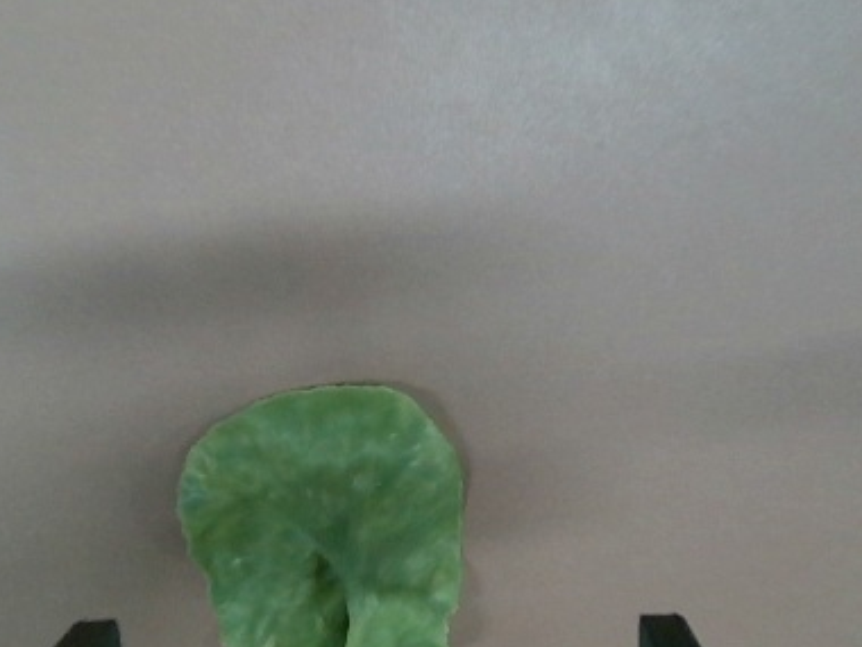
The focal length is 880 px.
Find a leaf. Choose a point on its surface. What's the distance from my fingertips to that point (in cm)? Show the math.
Where the fingertips would meet: at (383, 629), depth ~ 16.4 cm
Leaf: at (323, 493), depth ~ 30.3 cm
Ahead = object depth - fingertip depth = 30.3 - 16.4 = 13.9 cm
Right of the fingertips ~ -3.0 cm
Down from the fingertips ~ 0.4 cm
Straight-line distance = sqrt(ahead**2 + right**2 + down**2) = sqrt(13.9**2 + (-3.0)**2 + 0.4**2) = 14.2 cm
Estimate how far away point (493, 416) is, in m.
0.316
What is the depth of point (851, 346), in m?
0.308
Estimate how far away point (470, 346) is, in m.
0.311
